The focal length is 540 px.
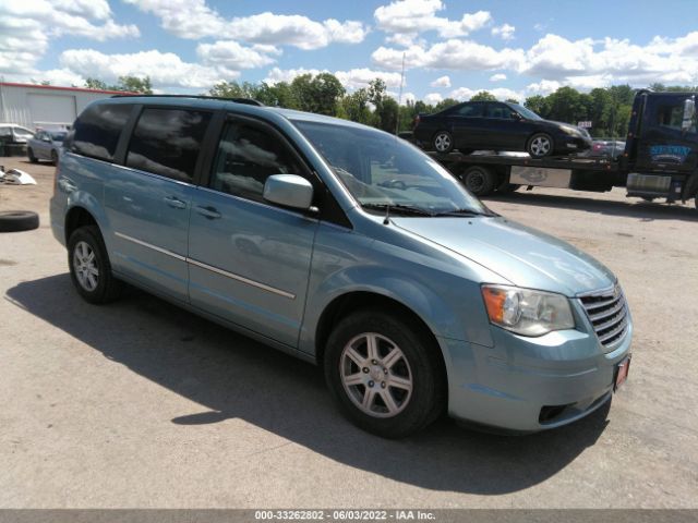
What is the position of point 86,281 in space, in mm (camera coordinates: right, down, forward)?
(-2398, 184, 4957)

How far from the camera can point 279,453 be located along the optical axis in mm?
2859

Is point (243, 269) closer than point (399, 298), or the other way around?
point (399, 298)

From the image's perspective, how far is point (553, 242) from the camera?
11.6 feet

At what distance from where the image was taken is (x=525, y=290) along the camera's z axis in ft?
8.79

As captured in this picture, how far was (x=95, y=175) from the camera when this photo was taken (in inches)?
186

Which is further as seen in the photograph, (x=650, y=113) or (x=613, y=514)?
(x=650, y=113)

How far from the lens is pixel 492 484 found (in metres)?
2.71

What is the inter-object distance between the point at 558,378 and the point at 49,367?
324 cm

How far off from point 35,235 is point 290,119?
5911 millimetres

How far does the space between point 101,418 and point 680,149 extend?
1473cm

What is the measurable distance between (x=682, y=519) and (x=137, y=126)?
178 inches

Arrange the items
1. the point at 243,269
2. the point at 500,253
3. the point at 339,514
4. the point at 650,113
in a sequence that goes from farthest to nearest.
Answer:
1. the point at 650,113
2. the point at 243,269
3. the point at 500,253
4. the point at 339,514

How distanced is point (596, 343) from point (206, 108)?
307cm

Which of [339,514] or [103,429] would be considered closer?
[339,514]

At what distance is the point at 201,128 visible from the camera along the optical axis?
3.98 meters

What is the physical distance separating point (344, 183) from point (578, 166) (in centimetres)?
1302

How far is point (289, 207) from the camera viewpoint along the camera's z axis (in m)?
3.35

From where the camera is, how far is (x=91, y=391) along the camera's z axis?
3395 millimetres

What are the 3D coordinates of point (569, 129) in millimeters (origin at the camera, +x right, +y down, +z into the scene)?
(5856, -3514, 14375)

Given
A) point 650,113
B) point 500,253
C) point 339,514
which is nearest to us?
point 339,514

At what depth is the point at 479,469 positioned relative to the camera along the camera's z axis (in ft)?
9.30

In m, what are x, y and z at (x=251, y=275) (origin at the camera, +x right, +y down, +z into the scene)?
(-0.63, 0.09, 3.49)
